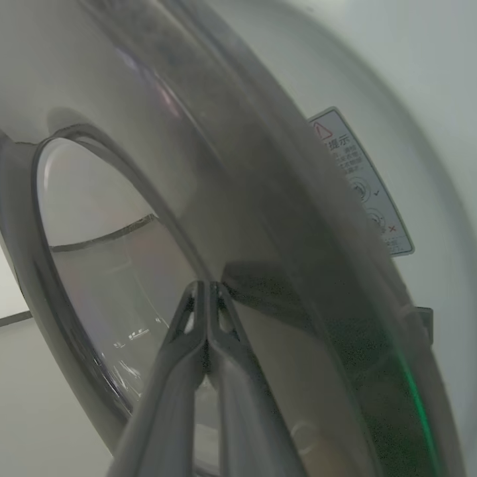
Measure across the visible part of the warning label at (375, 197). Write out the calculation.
Physical size ≈ 8.6 cm
Opposite edges: (322, 112), (409, 253)
Size in pixels = √((409 - 322)² + (253 - 112)²) = 166 px
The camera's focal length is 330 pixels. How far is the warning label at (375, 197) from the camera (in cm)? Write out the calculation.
Depth = focal length × physical size / size in pixels = 330 × 8.6 / 166 = 17.1 cm
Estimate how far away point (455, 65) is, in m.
0.112
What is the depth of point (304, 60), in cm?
15.8
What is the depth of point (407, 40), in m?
0.118
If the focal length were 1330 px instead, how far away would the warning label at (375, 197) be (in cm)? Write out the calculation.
Depth = focal length × physical size / size in pixels = 1330 × 8.6 / 166 = 68.9 cm
